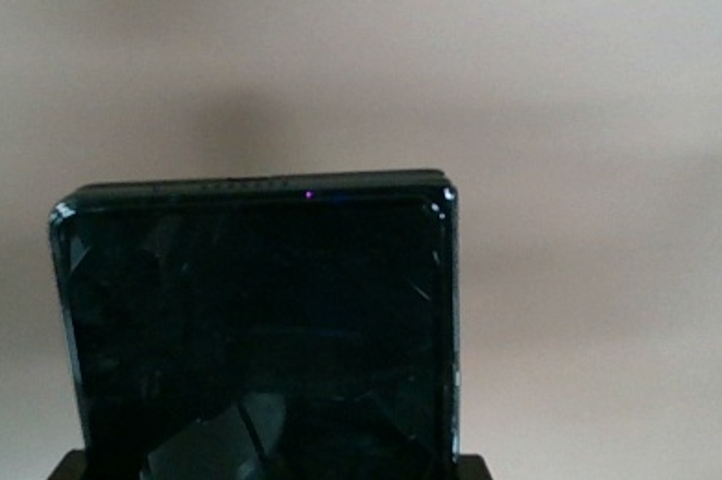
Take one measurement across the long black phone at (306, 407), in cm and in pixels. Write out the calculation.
Physical size ≈ 7.1 cm
Opposite edges: (80, 410), (455, 406)
Size in pixels = √((455 − 80)² + (410 − 406)²) = 375 px
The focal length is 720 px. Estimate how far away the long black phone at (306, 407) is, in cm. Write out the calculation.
Depth = focal length × physical size / size in pixels = 720 × 7.1 / 375 = 13.6 cm
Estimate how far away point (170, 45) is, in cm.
22.4
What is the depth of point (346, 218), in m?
0.12
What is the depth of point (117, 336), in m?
0.13
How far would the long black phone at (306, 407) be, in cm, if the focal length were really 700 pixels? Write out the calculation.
Depth = focal length × physical size / size in pixels = 700 × 7.1 / 375 = 13.3 cm
